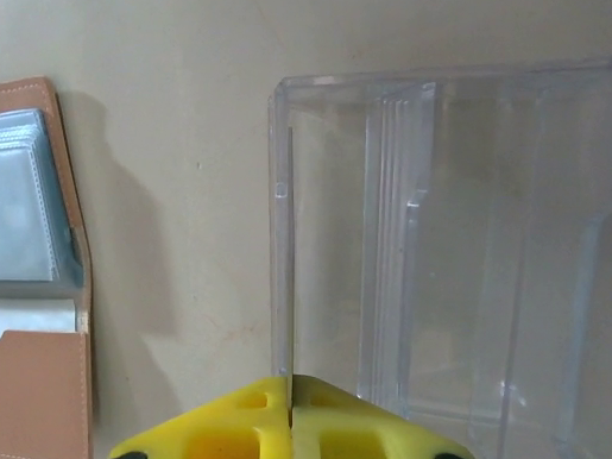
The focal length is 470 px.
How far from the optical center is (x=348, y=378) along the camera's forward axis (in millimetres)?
161

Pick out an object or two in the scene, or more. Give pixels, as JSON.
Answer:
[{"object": "clear box", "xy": [465, 245]}]

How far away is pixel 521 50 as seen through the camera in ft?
0.42

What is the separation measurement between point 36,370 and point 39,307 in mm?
26

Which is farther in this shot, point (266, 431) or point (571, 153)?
point (571, 153)

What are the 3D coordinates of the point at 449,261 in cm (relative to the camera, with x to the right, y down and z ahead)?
(4.3, 1.0, 14.4)

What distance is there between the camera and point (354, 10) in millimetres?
139

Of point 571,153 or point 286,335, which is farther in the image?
point 286,335

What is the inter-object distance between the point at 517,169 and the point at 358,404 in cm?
8.9

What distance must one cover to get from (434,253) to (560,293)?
36mm

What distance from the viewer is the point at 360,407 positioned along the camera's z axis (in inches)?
3.03

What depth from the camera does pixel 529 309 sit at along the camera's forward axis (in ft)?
0.46

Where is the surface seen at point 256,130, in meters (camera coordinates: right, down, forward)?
(-0.017, -0.033, 0.155)

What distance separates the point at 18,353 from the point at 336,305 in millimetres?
138

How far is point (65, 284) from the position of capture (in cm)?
17.8

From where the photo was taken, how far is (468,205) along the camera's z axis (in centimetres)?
13.9

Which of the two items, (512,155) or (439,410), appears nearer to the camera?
(512,155)

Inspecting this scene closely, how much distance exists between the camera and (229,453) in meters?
0.07
